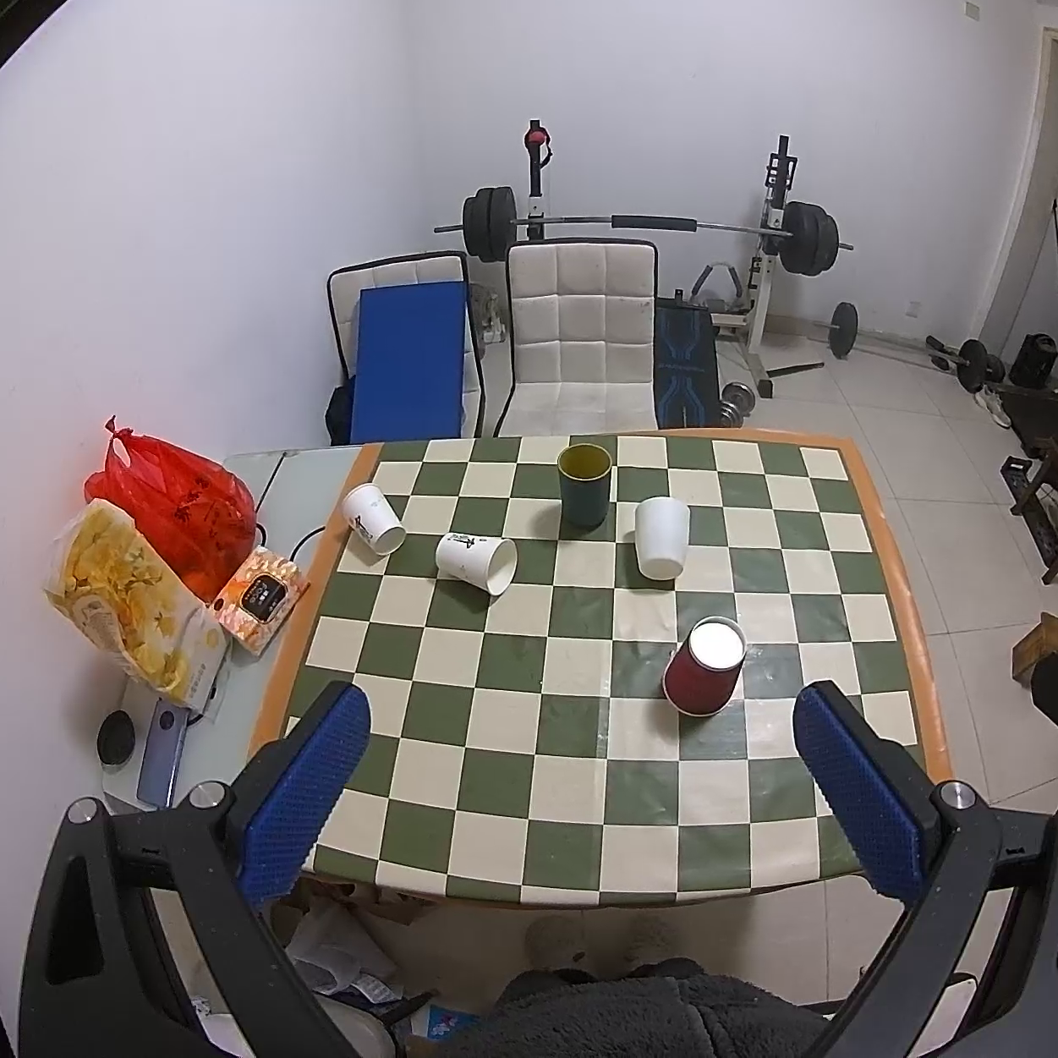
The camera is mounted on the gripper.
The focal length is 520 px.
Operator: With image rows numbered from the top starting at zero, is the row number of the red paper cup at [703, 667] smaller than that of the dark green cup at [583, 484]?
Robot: No
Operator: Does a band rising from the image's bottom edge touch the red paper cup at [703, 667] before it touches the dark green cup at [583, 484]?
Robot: Yes
